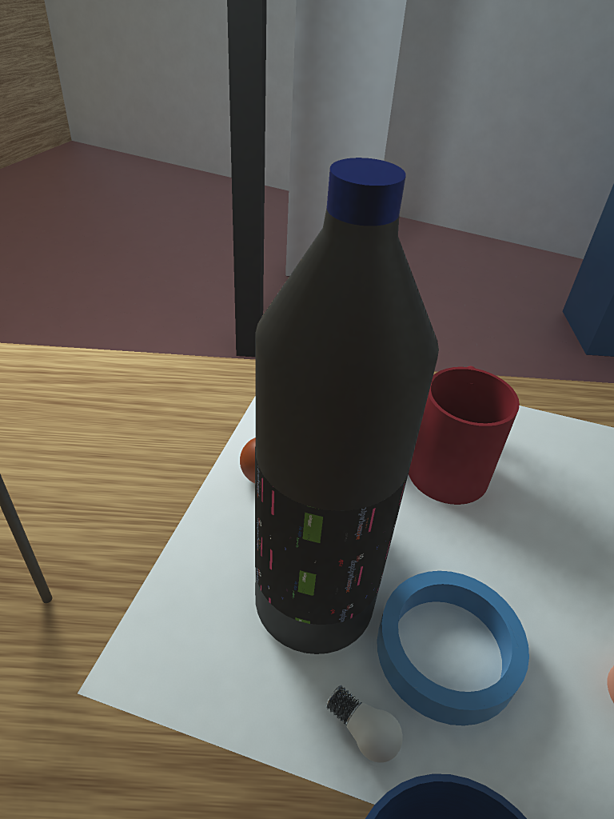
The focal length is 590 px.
**Question:** please estimate depth for the bottle at column 337, row 414
Measure in cm. Tell me briefly.
**Answer:** Roughly 25.9 centimetres from the viewpoint.

**Question:** Which has the lower depth value, the bulb at column 367, row 725 or the mug at column 460, row 445? Answer in a sentence.
**Answer:** The nearer one is the bulb.

**Question:** i need the depth for pixel column 181, row 682
Measure in cm. Tell me briefly.
**Answer:** 38.6 centimetres.

